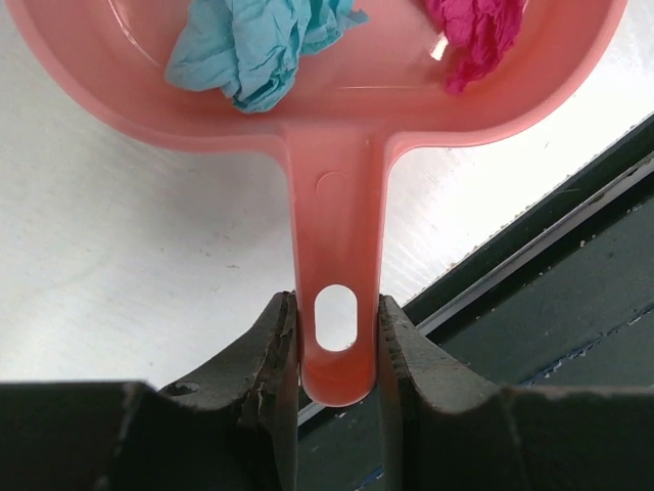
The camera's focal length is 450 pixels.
What's farther from the viewpoint: the surface at (476, 162) or the magenta scrap at pixel (475, 30)?
Of the surface at (476, 162) and the magenta scrap at pixel (475, 30), the more distant from the viewpoint is the surface at (476, 162).
Estimate depth: the teal scrap at pixel (254, 51). Report lengths in centimetres.
The camera depth at the teal scrap at pixel (254, 51) is 11.7 cm.
What's the distance from my viewpoint to the pink dustpan at pixel (334, 221) (centimetres)?
The pink dustpan at pixel (334, 221) lies at roughly 11.9 cm from the camera.
Please report the distance between the lens and the surface at (619, 311). Report lengths in centimetres.
The surface at (619, 311) sits 21.0 cm from the camera.
Is the gap between the camera and the surface at (11, 307) smaller than 10 cm? Answer yes or no.
no
